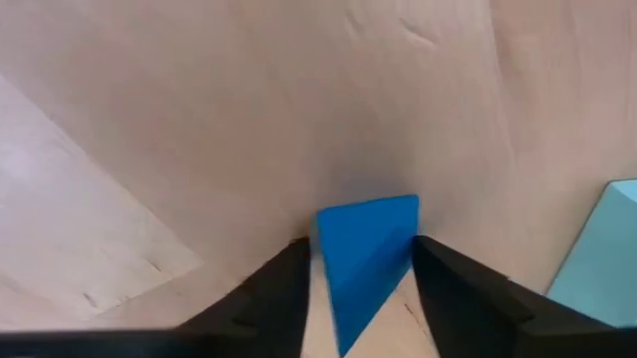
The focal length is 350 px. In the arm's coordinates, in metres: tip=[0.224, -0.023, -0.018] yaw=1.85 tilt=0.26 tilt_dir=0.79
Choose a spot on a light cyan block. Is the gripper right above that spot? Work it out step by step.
Light cyan block: at (625, 250)
Going straight down, the gripper lands at: (364, 251)
Offset right in the picture ≈ 0.077 m
Offset up in the picture ≈ 0.004 m
Picture right, in the arm's axes = (cos(yaw), sin(yaw)) = (cos(1.85), sin(1.85)) = (-0.276, 0.961)
Picture up, in the arm's axes = (-sin(yaw), cos(yaw)) = (-0.961, -0.276)
Move = offset right × picture right + offset up × picture up = 0.077 × (-0.276, 0.961) + 0.004 × (-0.961, -0.276) = (-0.025, 0.073) m
Target = tip + move = (0.224, -0.023) + (-0.025, 0.073) = (0.199, 0.050) m
Distance to move = √((-0.025)² + 0.073²) = 0.077 m
Lined up (within 0.02 m)? 0.077 ≥ 0.02, so no
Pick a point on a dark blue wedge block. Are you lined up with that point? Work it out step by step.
Dark blue wedge block: at (365, 255)
Going straight down, the gripper lands at: (364, 251)
Offset right in the picture ≈ -0.003 m
Offset up in the picture ≈ 0.010 m
Picture right, in the arm's axes = (cos(yaw), sin(yaw)) = (cos(1.85), sin(1.85)) = (-0.276, 0.961)
Picture up, in the arm's axes = (-sin(yaw), cos(yaw)) = (-0.961, -0.276)
Move = offset right × picture right + offset up × picture up = -0.003 × (-0.276, 0.961) + 0.010 × (-0.961, -0.276) = (-0.009, -0.006) m
Target = tip + move = (0.224, -0.023) + (-0.009, -0.006) = (0.215, -0.029) m
Distance to move = √((-0.009)² + (-0.006)²) = 0.011 m
Lined up (within 0.02 m)? 0.011 < 0.02, so yes
